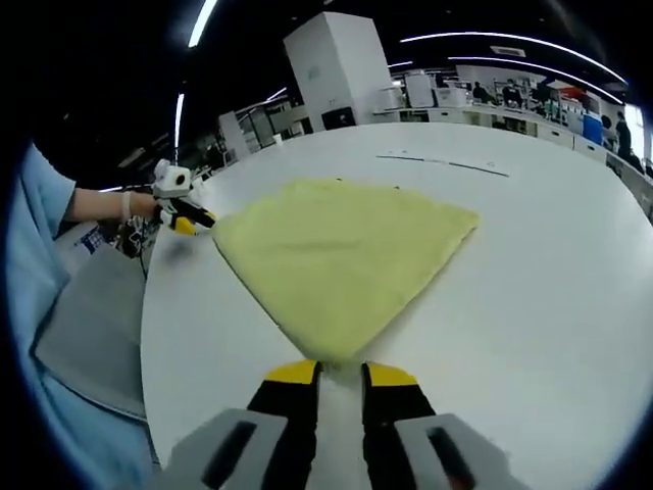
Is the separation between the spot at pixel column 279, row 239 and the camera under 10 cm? no
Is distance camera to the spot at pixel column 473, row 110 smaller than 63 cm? no
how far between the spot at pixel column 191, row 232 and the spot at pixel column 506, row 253 44.1 cm
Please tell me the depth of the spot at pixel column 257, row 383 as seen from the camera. 12.5 cm
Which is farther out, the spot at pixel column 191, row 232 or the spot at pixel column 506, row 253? the spot at pixel column 191, row 232
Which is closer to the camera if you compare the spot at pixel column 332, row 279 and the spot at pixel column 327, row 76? the spot at pixel column 332, row 279
